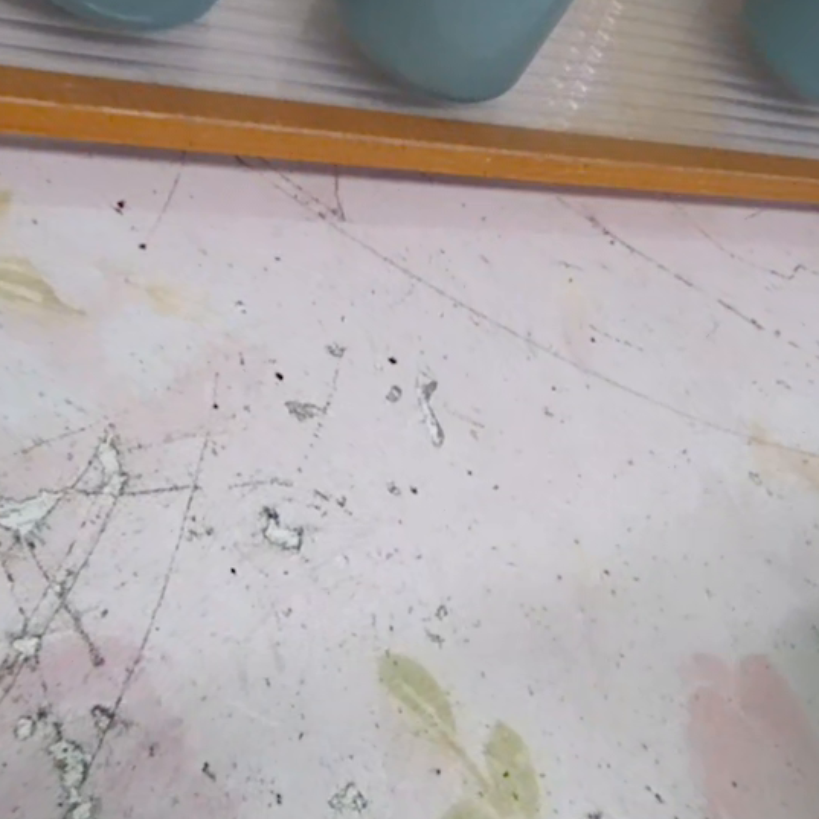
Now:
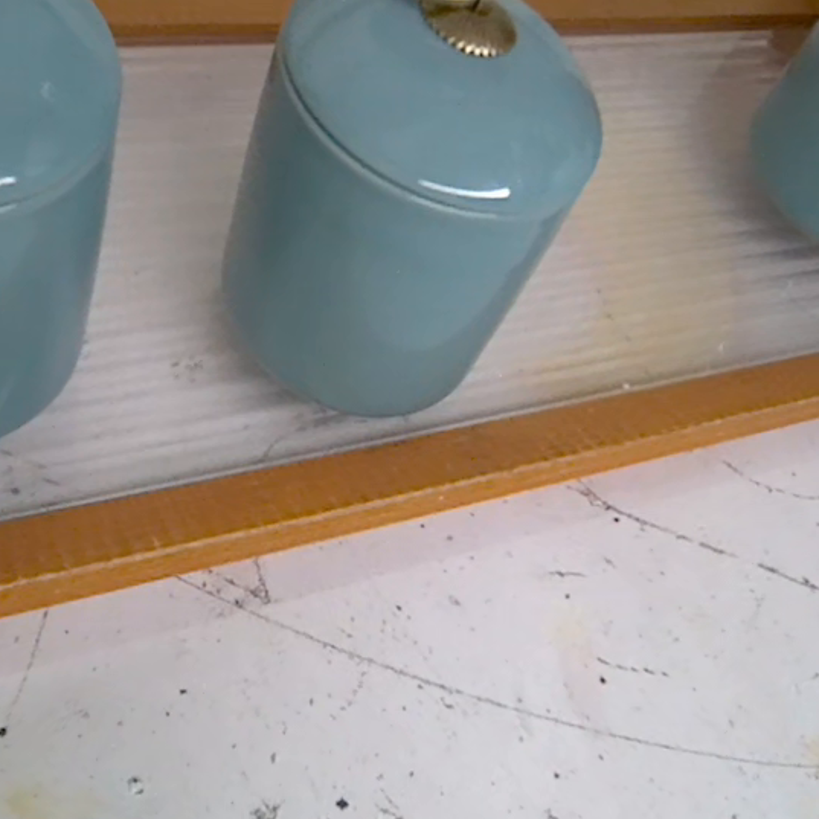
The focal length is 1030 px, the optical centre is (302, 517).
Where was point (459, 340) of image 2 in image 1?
[515, 45]
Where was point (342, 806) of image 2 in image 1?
[392, 362]
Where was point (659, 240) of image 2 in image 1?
[664, 57]
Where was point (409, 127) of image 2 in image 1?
out of view
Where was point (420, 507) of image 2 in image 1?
[471, 162]
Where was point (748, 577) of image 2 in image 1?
[709, 306]
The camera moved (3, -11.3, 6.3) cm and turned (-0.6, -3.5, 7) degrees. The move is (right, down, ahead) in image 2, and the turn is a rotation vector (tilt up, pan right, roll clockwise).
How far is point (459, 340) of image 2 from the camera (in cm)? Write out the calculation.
Match in image 1: (515, 45)
Lens distortion: small, but non-square pixels can throw off triangulation
Estimated depth ≈ 24.8 cm
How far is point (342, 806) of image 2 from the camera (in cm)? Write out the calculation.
Match in image 1: (392, 362)
Lens distortion: small, but non-square pixels can throw off triangulation
Estimated depth ≈ 23.9 cm
